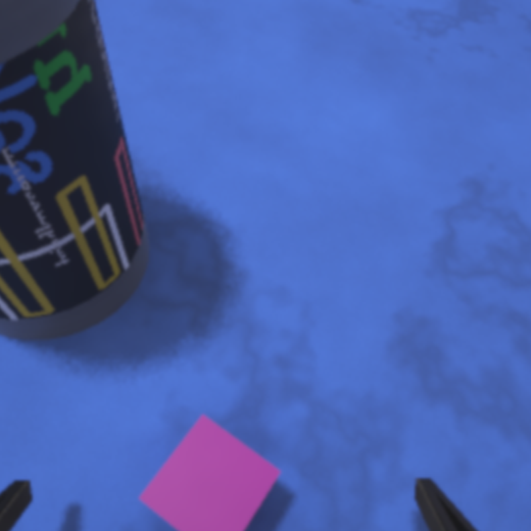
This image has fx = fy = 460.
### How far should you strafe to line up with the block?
Left by 3mm.

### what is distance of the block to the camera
103mm.

